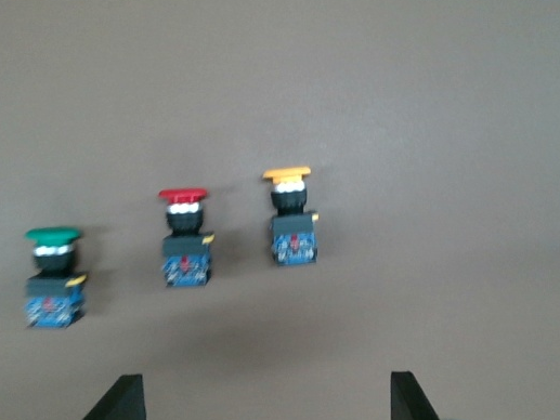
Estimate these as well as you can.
Measuring how far the green button at column 55, row 274 is from the yellow button at column 294, row 221, with the tape's end hooked on the yellow button at column 294, row 221, which way does the tape run across the photo: left or right?
=> Left
Numbering them 1 and 2 from the right in this photo, which gets number 1, the red button at column 184, row 237 or the yellow button at column 294, row 221?
=> The yellow button
To close the gap between the green button at column 55, row 274 and the red button at column 184, row 237 by moving only the green button at column 55, row 274, which way should the arm slide it in the image, left or right?
=> Right
